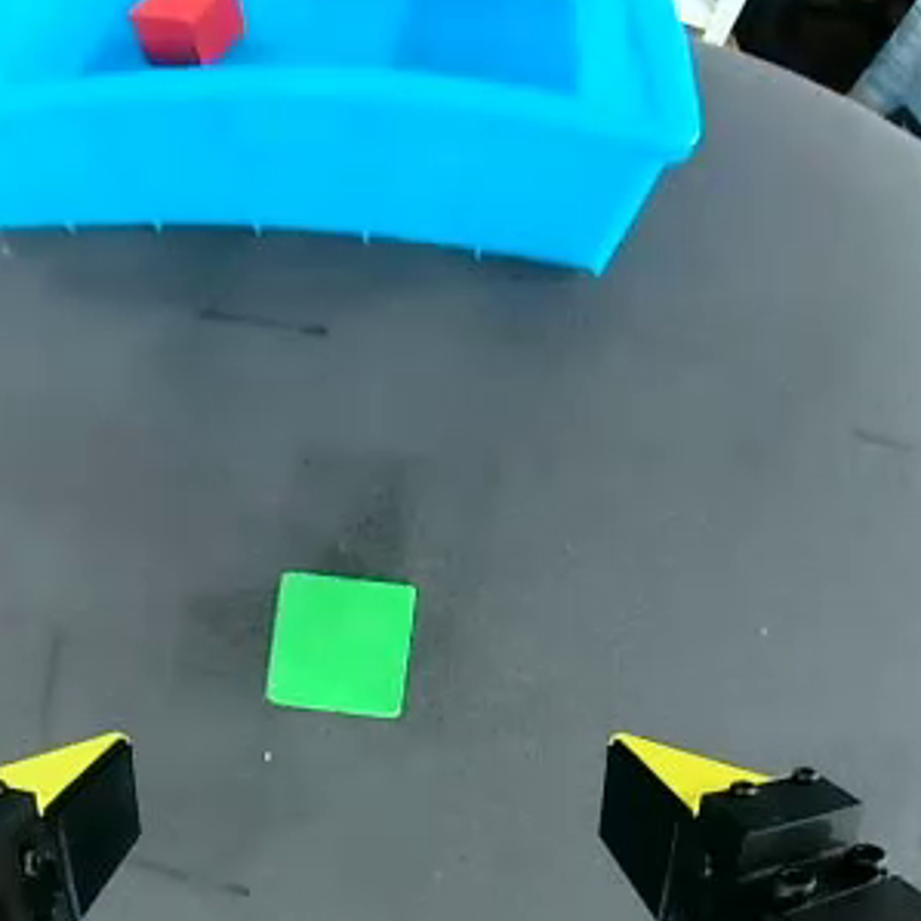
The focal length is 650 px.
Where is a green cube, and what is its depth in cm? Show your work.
Pixel: (343, 642)
Endpoints: (273, 636), (411, 654)
Span in pixels = √((411 - 273)² + (654 - 636)²) = 139 px
True span ≈ 2.9 cm
Distance from the camera = focal length × true span / span in pixels = 650 × 2.9 / 139 = 13.6 cm
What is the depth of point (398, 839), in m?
0.154
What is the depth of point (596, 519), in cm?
16.8
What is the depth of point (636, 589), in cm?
16.5
